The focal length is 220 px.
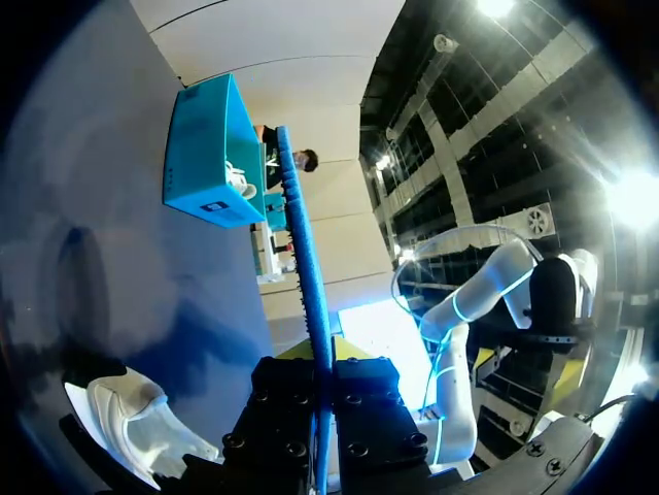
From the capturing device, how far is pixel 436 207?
486.3 centimetres

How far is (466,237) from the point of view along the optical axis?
395.9cm

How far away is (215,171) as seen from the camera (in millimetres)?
323

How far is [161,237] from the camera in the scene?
305 millimetres

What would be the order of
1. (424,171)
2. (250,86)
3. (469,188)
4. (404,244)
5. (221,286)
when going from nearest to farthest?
(221,286) → (250,86) → (469,188) → (424,171) → (404,244)

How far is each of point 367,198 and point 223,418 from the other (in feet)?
8.707

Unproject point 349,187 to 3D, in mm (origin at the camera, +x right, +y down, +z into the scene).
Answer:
(281, -833, 2687)

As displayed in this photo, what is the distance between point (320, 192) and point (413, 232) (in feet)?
13.226

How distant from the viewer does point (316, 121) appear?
2.175 m

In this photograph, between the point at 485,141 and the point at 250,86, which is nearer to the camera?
the point at 250,86

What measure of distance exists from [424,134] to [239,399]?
596.4 cm

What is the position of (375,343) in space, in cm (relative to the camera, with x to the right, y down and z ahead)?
(39.4, 75.4, 166.0)

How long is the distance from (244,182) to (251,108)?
6.118ft

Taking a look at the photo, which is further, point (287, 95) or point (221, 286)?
point (287, 95)

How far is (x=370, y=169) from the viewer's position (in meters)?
6.507

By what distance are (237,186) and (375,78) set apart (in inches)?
217.75

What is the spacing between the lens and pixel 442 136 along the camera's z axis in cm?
376.6

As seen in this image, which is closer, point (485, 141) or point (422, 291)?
point (485, 141)

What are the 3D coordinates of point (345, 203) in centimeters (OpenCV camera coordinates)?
(21.9, -59.8, 262.0)

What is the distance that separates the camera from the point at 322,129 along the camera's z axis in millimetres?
2302

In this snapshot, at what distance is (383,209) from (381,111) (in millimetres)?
3029

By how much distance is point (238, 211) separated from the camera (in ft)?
1.657

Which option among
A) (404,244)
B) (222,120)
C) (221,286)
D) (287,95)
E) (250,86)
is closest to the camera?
(222,120)
